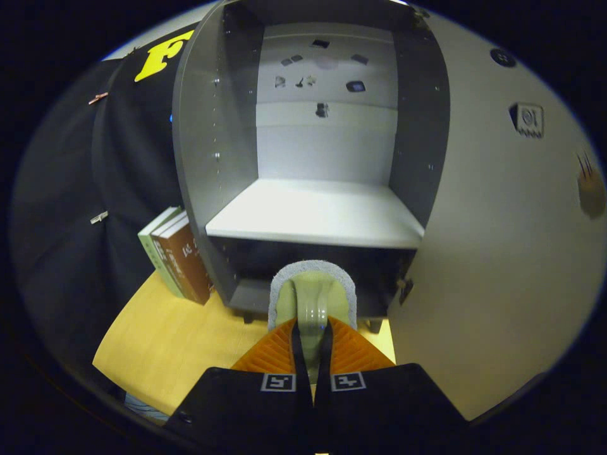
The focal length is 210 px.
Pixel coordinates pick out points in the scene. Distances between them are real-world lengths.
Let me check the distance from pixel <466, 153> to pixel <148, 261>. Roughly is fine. 1169 mm.
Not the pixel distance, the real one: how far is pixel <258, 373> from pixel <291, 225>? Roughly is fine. 244 mm.
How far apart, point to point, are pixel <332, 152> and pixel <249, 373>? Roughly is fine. 481 mm.
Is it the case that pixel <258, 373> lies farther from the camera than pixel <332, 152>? No.
